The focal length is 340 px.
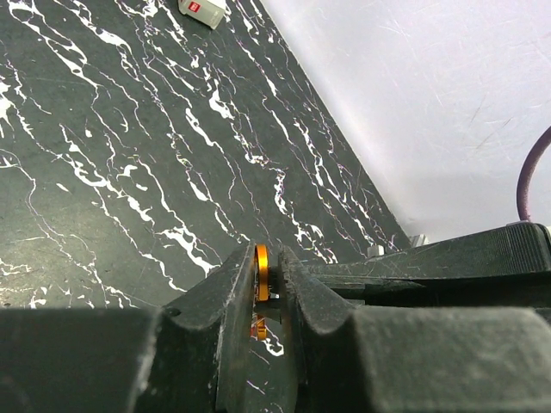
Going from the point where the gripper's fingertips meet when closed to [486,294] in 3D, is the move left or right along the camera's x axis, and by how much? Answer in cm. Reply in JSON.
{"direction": "right", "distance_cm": 9.7}

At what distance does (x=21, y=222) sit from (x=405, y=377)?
0.304 metres

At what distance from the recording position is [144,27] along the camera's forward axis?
0.391m

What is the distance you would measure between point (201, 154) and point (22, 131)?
17.2cm

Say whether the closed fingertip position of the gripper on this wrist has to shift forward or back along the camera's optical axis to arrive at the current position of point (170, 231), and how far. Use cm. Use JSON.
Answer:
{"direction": "forward", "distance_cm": 18.8}

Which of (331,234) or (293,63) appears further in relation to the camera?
(293,63)

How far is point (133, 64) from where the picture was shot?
1.204 ft

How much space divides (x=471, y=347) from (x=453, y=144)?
631 millimetres

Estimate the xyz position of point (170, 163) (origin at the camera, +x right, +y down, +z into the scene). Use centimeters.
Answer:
(-10.5, -4.9, 36.1)

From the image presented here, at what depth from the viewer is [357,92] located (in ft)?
2.009

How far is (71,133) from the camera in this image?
30.1 cm

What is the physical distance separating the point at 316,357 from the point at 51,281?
27.4cm

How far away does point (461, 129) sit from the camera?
0.558m

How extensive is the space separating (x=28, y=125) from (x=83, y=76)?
77mm

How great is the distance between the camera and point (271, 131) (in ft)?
1.610

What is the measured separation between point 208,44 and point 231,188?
20.9 centimetres

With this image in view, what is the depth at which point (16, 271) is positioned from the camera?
0.245 m

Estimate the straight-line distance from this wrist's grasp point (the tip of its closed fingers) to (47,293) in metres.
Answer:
0.202

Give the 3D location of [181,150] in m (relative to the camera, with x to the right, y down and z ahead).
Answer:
(-0.098, -0.065, 0.375)

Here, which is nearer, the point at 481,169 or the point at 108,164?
the point at 108,164

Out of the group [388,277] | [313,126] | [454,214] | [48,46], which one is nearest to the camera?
[388,277]

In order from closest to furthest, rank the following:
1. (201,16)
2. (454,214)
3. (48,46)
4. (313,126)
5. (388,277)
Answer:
(388,277)
(48,46)
(201,16)
(313,126)
(454,214)

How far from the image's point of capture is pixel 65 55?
31.9 centimetres

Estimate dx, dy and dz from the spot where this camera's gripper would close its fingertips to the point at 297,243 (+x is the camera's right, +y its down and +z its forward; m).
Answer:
(0.040, 0.028, 0.306)

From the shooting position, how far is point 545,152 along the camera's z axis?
517 mm

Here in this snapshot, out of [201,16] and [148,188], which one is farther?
[201,16]

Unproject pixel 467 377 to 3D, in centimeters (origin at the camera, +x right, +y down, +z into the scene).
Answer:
(1.8, 1.5, 3.0)
